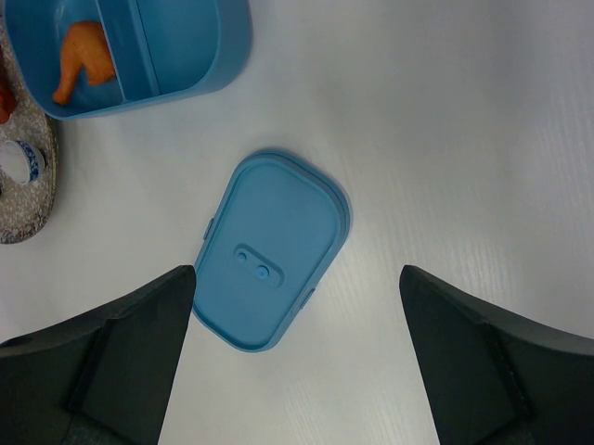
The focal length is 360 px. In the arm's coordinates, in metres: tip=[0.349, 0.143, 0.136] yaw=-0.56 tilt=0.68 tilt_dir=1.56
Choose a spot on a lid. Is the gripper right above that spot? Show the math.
Lid: pixel (277, 231)
Going straight down, the gripper lands at: (366, 204)
Gap right in the image ≈ -0.068 m
Gap up in the image ≈ -0.026 m
Image right, in the arm's axes = (cos(yaw), sin(yaw)) = (cos(-0.56), sin(-0.56)) = (0.847, -0.531)
Image up, in the arm's axes = (-sin(yaw), cos(yaw)) = (0.531, 0.847)
Move = gap right × image right + gap up × image up = -0.068 × (0.847, -0.531) + (-0.026) × (0.531, 0.847) = (-0.071, 0.014) m
Target = tip + move = (0.349, 0.143) + (-0.071, 0.014) = (0.278, 0.157) m
Distance to move = √((-0.071)² + 0.014²) = 0.072 m
Lined up (within 0.02 m)? 0.072 ≥ 0.02, so no
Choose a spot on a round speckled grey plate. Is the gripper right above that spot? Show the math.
Round speckled grey plate: pixel (25, 204)
Going straight down, the gripper lands at: (366, 204)
Gap right in the image ≈ -0.368 m
Gap up in the image ≈ -0.029 m
Image right, in the arm's axes = (cos(yaw), sin(yaw)) = (cos(-0.56), sin(-0.56)) = (0.847, -0.531)
Image up, in the arm's axes = (-sin(yaw), cos(yaw)) = (0.531, 0.847)
Move = gap right × image right + gap up × image up = -0.368 × (0.847, -0.531) + (-0.029) × (0.531, 0.847) = (-0.327, 0.171) m
Target = tip + move = (0.349, 0.143) + (-0.327, 0.171) = (0.022, 0.314) m
Distance to move = √((-0.327)² + 0.171²) = 0.369 m
Lined up (within 0.02 m)? 0.369 ≥ 0.02, so no
